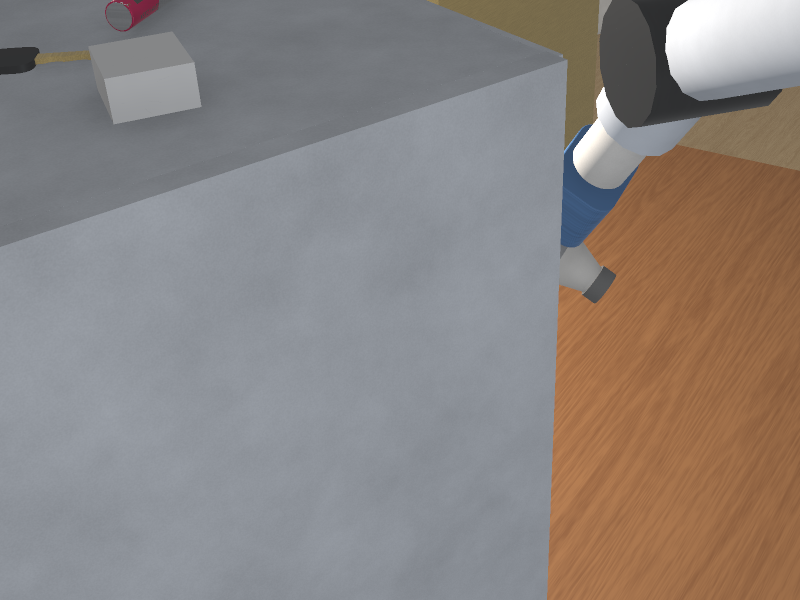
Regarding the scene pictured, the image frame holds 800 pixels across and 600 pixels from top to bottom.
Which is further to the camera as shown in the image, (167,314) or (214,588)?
(214,588)

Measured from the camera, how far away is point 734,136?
3803 millimetres

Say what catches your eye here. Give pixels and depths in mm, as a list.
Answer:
- block (145, 77): 397 mm

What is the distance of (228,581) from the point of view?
450 millimetres

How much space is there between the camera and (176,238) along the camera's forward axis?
0.36 metres

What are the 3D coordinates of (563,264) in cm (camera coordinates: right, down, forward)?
(13.3, -2.9, 87.0)

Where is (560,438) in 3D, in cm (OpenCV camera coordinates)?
(18.3, 15.8, 122.1)

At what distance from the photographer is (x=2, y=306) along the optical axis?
0.34 metres

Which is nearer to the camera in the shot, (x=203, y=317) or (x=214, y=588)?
(x=203, y=317)

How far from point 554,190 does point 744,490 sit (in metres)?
0.78

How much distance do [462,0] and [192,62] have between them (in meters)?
2.14

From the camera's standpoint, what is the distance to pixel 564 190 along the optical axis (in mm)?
783

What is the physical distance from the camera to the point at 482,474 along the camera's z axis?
0.52 m

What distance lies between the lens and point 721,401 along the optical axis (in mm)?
1261

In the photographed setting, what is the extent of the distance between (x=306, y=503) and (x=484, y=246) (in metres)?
0.13

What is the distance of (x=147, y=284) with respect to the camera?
363 mm

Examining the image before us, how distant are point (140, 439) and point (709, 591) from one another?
781mm

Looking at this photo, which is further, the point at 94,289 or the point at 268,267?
the point at 268,267
